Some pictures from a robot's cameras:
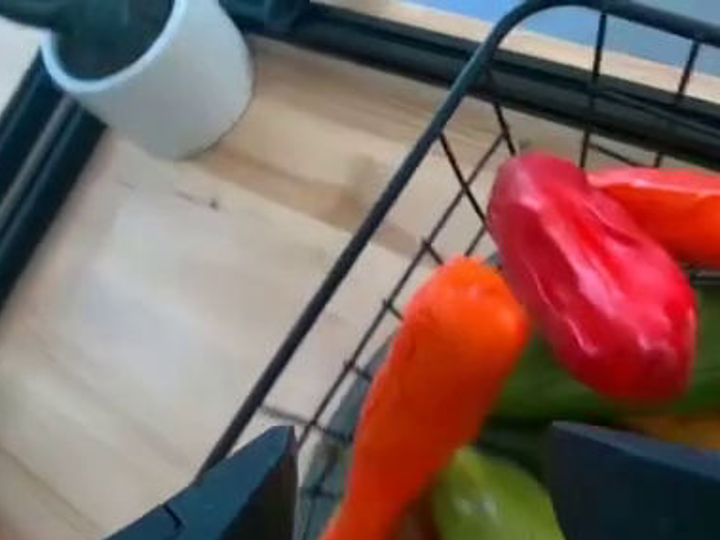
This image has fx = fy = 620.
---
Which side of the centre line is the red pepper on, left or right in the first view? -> Right
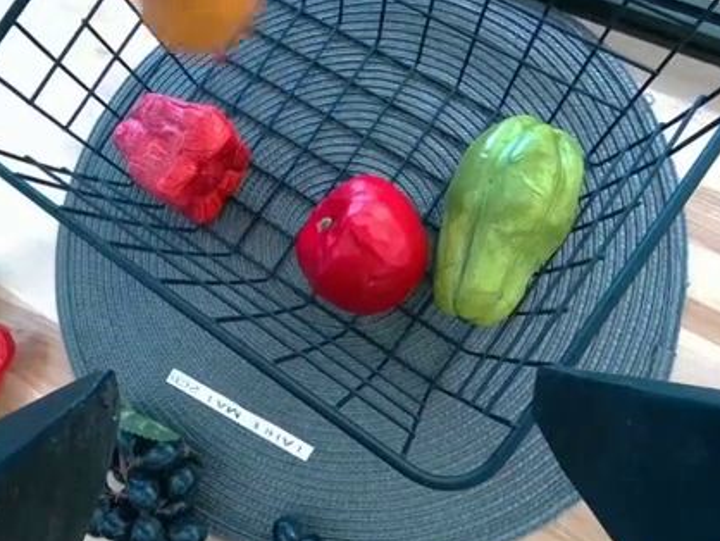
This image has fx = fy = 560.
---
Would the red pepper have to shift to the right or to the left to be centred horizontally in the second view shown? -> Right
